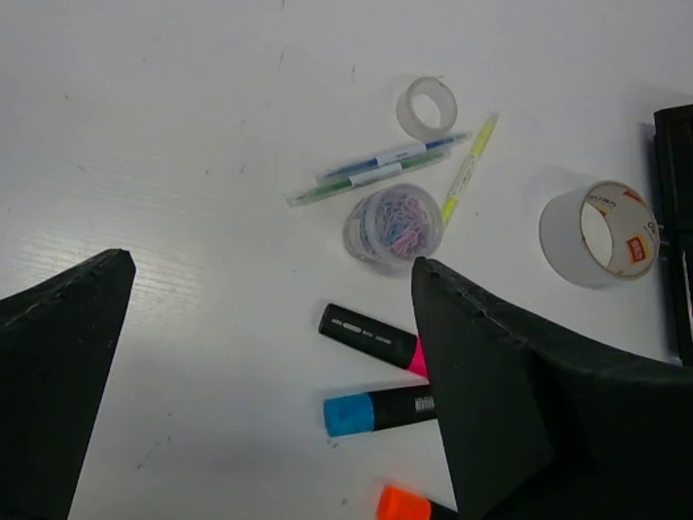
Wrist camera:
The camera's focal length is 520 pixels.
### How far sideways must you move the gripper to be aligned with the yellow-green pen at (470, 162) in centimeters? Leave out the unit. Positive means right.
+16.3

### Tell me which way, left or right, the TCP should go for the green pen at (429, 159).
right

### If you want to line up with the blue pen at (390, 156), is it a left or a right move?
right

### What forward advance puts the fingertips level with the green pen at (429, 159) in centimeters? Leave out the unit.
23.6

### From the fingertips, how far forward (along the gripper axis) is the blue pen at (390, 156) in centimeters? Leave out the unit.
22.9

